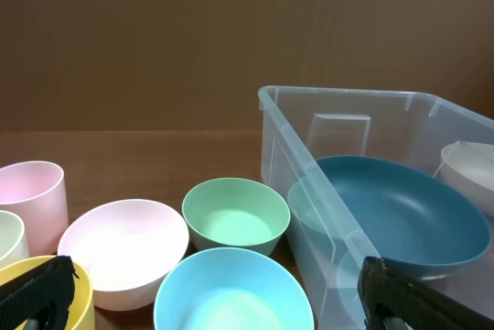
Quick one: lateral offset from the jaws to the blue bowl at x=229, y=290? No need to be exact.
right: 10mm
Should the TCP slide left or right to align with the green bowl at x=237, y=214?
right
If we only count the gripper's forward direction, how far is the green bowl at x=237, y=214 from the fingertips? No need to be exact.
about 246mm
Please tell me the depth of the blue bowl at x=229, y=290 as seen from the camera. No need to be exact.
about 278mm
Teleop question: on the wrist feed, do I drive up or down to aim at the blue bowl at x=229, y=290?
down
